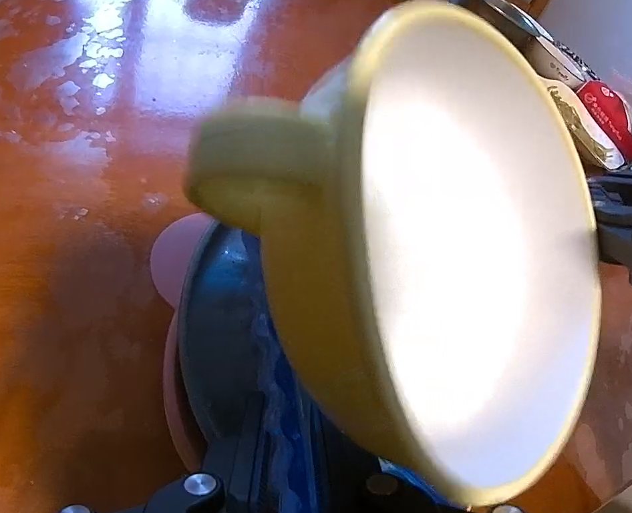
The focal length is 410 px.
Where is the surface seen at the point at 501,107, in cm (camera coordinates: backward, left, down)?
(-10.9, -5.6, -4.6)

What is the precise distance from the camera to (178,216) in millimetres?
189

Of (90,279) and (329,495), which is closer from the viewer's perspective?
(329,495)

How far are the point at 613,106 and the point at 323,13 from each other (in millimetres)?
464

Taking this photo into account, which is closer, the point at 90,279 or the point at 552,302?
the point at 552,302

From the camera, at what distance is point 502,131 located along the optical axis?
11.2 cm

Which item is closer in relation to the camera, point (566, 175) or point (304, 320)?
point (304, 320)

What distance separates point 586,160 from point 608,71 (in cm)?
83.6

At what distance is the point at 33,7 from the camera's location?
23.1 centimetres

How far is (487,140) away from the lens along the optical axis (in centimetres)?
11.1

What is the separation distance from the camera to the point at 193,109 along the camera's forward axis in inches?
8.99

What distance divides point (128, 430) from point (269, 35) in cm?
30.5

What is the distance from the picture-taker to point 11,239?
5.88 inches

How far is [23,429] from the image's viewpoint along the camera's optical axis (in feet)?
0.382

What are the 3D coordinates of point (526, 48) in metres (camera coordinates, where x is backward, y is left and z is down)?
(-0.543, -0.343, -0.346)

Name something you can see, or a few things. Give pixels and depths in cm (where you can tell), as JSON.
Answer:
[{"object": "dark blue glazed bowl", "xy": [224, 341]}, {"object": "pink plate", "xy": [178, 261]}, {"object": "loop handle", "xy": [244, 165], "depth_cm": 5.7}]

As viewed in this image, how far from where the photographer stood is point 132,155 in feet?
0.645

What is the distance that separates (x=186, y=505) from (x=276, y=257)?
50mm
